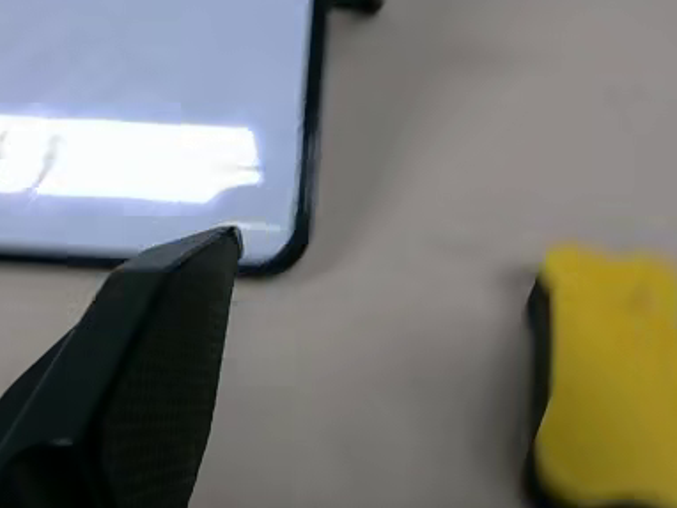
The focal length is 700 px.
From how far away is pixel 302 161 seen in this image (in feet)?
0.681

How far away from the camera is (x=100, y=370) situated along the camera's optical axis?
0.067 meters

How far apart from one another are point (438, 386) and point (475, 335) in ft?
0.067

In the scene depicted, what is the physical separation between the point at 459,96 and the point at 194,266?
0.686 ft

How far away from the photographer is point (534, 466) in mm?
167

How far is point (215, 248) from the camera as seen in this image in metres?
0.097

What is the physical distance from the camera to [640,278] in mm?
190

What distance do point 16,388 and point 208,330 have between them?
0.98 inches

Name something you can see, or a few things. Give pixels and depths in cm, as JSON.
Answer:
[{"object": "eraser", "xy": [621, 384], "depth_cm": 17.1}]

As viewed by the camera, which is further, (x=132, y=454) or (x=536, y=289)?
(x=536, y=289)

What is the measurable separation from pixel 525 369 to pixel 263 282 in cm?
8.1

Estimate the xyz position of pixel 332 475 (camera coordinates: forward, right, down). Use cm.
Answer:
(17.7, -0.1, 5.4)

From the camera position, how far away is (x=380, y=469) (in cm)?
18.0

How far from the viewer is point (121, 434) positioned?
67mm

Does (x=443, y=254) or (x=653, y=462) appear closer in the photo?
(x=653, y=462)

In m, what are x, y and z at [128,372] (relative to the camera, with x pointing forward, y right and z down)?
(0.068, -0.019, 0.011)

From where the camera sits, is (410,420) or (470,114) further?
(470,114)

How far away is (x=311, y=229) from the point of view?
21.1cm
